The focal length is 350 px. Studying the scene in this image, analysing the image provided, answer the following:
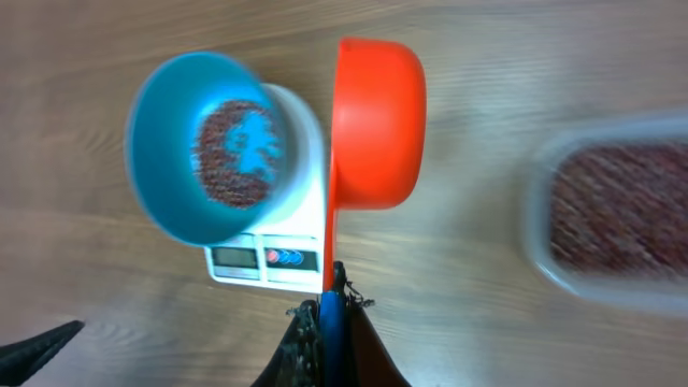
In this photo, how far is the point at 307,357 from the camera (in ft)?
0.206

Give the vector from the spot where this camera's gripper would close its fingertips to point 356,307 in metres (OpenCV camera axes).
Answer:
(0.004, -0.006, -0.009)

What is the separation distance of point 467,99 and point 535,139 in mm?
68

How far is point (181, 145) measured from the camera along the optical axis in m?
0.363

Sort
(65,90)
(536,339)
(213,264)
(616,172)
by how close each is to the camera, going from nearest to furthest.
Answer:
(616,172)
(536,339)
(213,264)
(65,90)

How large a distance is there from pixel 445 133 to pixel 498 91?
0.056 meters

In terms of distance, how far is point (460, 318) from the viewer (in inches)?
12.99

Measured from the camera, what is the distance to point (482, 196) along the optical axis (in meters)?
0.315

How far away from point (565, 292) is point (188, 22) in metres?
0.492

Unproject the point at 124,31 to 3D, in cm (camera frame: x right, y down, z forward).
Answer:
(-28.6, -21.2, 45.6)

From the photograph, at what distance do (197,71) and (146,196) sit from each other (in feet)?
0.414

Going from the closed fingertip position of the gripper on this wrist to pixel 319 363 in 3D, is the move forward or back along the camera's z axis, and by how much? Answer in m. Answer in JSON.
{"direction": "back", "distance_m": 0.032}

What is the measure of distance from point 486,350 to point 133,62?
0.533 m

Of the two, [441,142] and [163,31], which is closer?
[441,142]

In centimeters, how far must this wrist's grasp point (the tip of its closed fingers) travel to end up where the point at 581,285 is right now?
22.4

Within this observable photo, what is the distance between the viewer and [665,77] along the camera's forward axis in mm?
262

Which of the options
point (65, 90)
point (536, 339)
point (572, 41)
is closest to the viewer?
point (572, 41)

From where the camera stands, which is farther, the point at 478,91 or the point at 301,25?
the point at 301,25

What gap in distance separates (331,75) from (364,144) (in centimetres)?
27.9

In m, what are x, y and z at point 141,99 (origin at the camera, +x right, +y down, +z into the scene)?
(-0.181, -0.084, 0.315)

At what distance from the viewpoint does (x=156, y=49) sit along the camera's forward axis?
439 mm

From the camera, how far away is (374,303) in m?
0.360

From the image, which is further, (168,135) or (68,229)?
(68,229)

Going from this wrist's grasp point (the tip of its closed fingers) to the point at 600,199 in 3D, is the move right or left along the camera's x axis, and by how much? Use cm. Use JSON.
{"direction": "right", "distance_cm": 18.7}

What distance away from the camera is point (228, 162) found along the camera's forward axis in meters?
0.360

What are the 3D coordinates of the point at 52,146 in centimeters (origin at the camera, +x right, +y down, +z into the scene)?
(-44.0, -6.9, 52.6)

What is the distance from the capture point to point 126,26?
45.4cm
